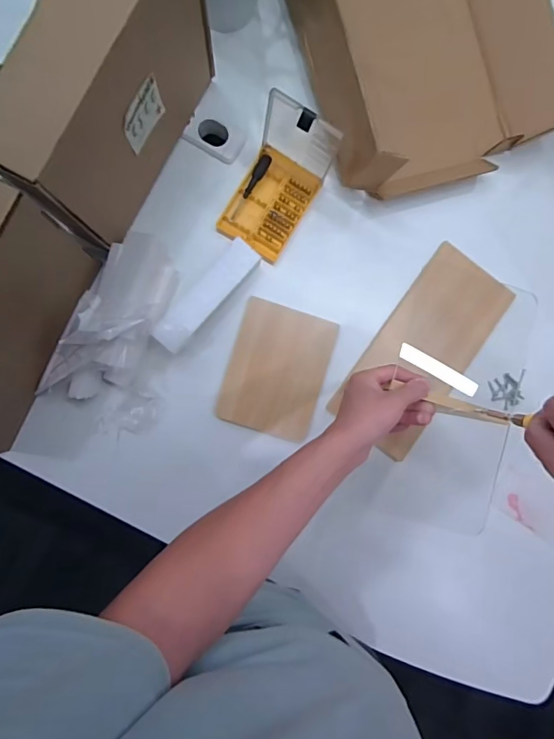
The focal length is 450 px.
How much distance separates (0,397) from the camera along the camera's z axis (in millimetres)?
596

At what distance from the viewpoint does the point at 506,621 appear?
752 mm

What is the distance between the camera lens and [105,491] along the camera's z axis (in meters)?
0.704

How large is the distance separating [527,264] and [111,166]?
2.199 ft

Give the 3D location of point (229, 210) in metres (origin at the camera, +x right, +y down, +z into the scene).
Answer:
(-0.076, -0.254, 0.713)

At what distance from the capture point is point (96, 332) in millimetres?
554

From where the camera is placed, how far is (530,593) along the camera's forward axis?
75.6 cm

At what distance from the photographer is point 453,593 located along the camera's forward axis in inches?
29.70

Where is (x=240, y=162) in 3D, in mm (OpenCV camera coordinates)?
(-58, -334, 720)

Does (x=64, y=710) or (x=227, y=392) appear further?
(x=227, y=392)

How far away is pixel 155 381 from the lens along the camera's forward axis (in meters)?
0.704

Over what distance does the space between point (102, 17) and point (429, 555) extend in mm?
844

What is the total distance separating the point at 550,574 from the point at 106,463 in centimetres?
75.6

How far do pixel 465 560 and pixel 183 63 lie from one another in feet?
2.844

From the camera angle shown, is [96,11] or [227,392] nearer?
[96,11]

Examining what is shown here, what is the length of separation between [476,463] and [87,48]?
2.507 feet

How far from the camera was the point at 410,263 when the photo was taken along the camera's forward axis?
2.482 ft

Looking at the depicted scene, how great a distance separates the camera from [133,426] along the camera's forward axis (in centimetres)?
70.5

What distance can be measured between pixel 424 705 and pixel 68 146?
1835 millimetres

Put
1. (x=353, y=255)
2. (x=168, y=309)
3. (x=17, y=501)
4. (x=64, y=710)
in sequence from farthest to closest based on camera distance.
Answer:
(x=17, y=501) > (x=353, y=255) > (x=168, y=309) > (x=64, y=710)

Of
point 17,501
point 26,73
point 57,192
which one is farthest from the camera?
point 17,501

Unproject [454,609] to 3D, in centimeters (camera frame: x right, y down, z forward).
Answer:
(29.8, 40.3, 75.1)

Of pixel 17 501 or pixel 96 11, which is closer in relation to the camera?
pixel 96 11
